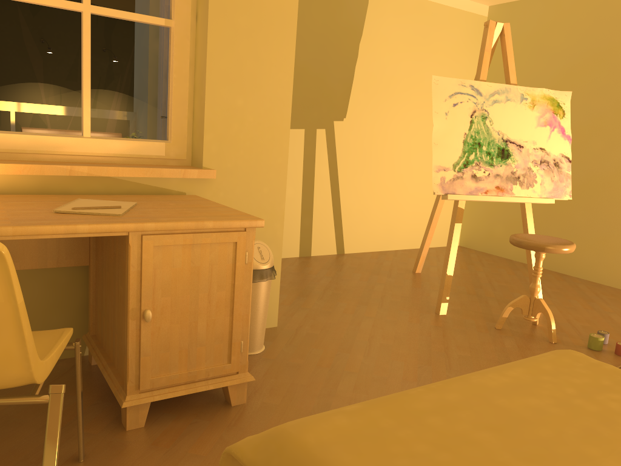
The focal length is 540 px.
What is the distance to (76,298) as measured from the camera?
7.59 feet

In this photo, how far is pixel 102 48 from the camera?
2.32 metres

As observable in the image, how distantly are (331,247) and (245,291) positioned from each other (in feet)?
9.30

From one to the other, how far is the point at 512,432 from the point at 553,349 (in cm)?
193

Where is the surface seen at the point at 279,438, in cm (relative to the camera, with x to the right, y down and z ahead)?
(-6, 42, 111)

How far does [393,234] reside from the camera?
5157mm

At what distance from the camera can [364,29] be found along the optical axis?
453cm

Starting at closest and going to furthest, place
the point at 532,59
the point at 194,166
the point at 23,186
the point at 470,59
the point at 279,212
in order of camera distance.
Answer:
1. the point at 23,186
2. the point at 194,166
3. the point at 279,212
4. the point at 532,59
5. the point at 470,59

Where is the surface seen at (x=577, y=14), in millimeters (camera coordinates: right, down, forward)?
(2249, -1840, 4527)

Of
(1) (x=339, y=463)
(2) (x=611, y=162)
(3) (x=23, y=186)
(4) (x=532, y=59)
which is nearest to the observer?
(1) (x=339, y=463)

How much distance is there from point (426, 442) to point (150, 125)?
6.35 feet

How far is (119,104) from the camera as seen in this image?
2.40m

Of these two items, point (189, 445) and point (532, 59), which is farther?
point (532, 59)

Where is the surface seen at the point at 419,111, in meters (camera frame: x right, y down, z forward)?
(1.03, -1.14, 5.04)

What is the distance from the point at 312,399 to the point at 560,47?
4026 millimetres

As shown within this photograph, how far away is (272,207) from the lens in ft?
9.04

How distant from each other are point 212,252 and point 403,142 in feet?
11.4

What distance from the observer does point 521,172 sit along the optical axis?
344 centimetres

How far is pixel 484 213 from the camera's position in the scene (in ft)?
17.7

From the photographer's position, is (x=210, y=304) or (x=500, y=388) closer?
(x=500, y=388)

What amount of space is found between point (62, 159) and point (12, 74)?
1.24 ft

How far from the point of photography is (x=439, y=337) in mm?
2928

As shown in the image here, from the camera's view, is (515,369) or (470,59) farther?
(470,59)
